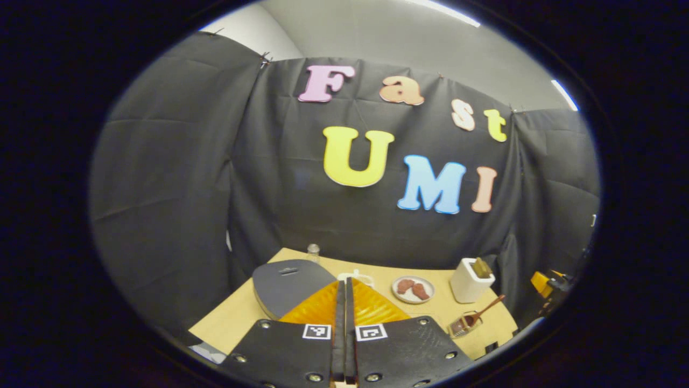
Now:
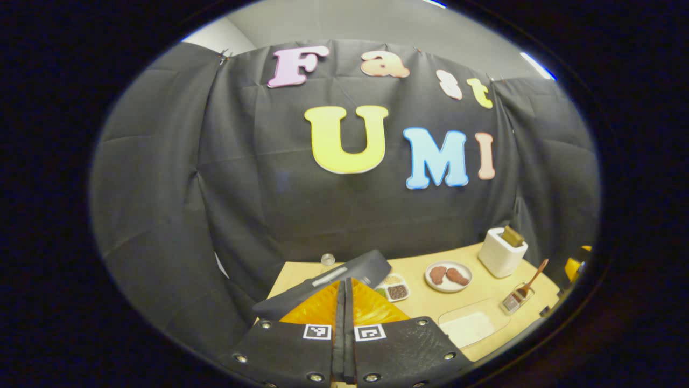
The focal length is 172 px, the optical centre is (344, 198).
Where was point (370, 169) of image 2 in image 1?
[367, 185]
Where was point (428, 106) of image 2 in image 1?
[435, 135]
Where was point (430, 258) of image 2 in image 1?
[404, 271]
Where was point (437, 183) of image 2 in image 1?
[426, 208]
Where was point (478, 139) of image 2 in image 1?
[479, 172]
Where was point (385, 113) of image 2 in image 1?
[391, 139]
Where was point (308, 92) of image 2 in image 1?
[330, 111]
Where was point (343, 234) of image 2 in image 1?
[335, 234]
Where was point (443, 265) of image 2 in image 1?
[412, 279]
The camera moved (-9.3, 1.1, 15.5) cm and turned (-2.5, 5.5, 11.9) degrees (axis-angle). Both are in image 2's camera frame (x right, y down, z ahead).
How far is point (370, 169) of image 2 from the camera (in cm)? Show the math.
Same point in image 1: (367, 185)
Lens distortion: small
With the camera's turn undone = (367, 185) rotated by (2.5, -5.5, -11.9) degrees = (347, 175)
Shift in x = 347 - 370 = -23 px
Pixels from centre = 347 - 344 = 3 px
Depth = (focal length * move right - pixels from centre * move ahead) / shift = (172 * (-9.3) - 3 * 15.5) / (-23) = (-1599.6 - 46.5) / (-23) = -1646.1 / (-23) = 71.6 cm
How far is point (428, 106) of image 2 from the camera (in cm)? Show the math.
Same point in image 1: (435, 135)
Lens distortion: too large to triangulate
Depth: about 67.3 cm
